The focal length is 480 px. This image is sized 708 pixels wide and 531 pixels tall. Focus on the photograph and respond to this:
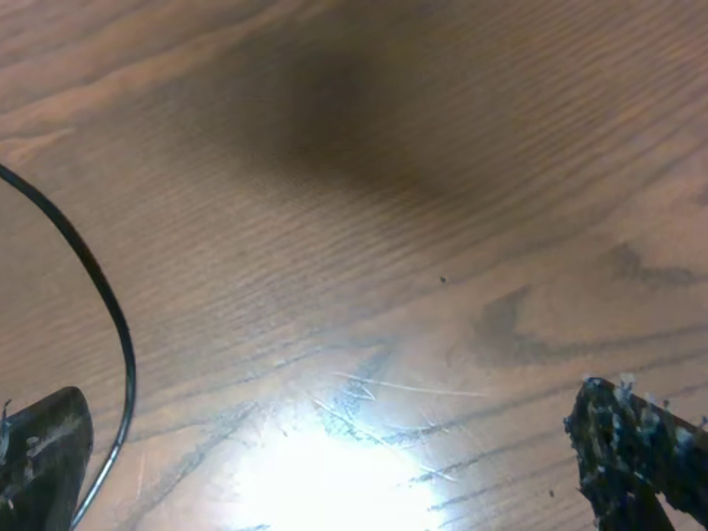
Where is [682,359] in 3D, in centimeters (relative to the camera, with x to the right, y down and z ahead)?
(16.7, 4.8, 25.6)

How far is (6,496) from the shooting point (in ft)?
0.21

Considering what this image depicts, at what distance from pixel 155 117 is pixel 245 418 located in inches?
6.75

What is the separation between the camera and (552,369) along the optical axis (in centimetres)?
25.5

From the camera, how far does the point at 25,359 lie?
0.825ft

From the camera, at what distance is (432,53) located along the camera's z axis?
25.9 centimetres

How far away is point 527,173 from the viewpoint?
0.844 feet

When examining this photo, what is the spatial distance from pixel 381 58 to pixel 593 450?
0.23 metres

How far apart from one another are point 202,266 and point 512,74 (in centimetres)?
19.4

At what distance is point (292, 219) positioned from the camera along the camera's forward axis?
0.838 ft

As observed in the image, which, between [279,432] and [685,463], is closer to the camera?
[685,463]

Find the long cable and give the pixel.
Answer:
[101, 285]

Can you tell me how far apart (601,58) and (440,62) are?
0.08 m

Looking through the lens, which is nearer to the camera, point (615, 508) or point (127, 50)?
point (615, 508)

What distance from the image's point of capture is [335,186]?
10.09 inches

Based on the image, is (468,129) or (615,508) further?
(468,129)

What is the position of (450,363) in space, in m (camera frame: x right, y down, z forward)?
(0.050, 0.051, 0.254)

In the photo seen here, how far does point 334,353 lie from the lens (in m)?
0.25
